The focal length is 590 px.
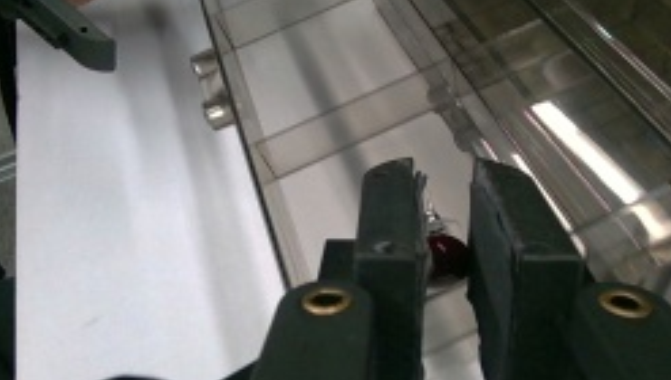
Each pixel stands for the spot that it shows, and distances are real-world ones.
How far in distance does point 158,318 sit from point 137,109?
0.430 feet

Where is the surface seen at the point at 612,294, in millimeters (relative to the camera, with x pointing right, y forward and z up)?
(33, 69, -13)

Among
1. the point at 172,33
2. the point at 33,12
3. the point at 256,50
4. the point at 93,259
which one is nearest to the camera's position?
the point at 33,12

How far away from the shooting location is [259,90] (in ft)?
1.05

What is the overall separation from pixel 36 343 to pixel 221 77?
0.14 meters

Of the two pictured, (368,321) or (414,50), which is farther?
(414,50)

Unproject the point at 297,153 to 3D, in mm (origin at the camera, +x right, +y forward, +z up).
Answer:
(-11, 186, 12)

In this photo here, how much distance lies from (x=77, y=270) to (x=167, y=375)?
73 millimetres

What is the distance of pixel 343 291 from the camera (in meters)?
0.07

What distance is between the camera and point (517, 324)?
0.241 feet

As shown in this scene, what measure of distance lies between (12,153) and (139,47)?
1265 mm

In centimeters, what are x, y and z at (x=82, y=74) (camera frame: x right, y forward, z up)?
(-14.9, 35.9, 6.9)

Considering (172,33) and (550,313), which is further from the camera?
(172,33)

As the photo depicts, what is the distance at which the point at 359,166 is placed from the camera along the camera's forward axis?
272 mm

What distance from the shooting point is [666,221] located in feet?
0.41

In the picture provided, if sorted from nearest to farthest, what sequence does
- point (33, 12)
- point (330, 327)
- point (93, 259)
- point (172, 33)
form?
point (330, 327)
point (33, 12)
point (93, 259)
point (172, 33)

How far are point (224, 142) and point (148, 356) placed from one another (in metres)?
0.11

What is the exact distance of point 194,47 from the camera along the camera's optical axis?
353 mm

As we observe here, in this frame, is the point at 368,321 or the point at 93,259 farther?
the point at 93,259

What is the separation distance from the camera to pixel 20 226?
0.968ft

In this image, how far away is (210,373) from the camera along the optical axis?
22.9 cm

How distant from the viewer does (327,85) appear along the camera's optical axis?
31.1cm

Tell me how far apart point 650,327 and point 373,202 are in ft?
0.13
